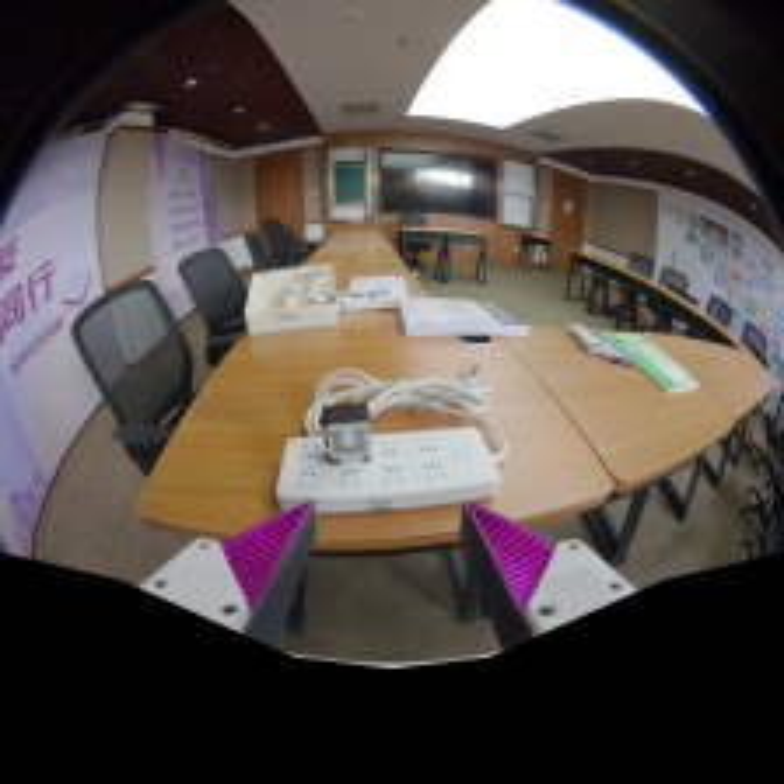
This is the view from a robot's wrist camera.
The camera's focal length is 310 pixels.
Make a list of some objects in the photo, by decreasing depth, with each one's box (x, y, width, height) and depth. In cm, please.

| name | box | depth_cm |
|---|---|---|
| wooden door | [550, 168, 34, 102] | 483.9 |
| black flat screen television | [378, 147, 119, 73] | 458.0 |
| wooden door | [256, 150, 48, 88] | 429.9 |
| black mesh office chair | [399, 214, 35, 56] | 429.7 |
| black mesh office chair | [616, 252, 38, 77] | 276.3 |
| purple white banner | [147, 133, 73, 185] | 240.8 |
| black mesh office chair | [262, 217, 42, 49] | 235.4 |
| black mesh office chair | [245, 231, 31, 42] | 170.3 |
| black mesh office chair | [178, 248, 70, 120] | 123.6 |
| white cardboard box | [245, 266, 91, 70] | 67.9 |
| white power strip | [276, 427, 224, 87] | 29.5 |

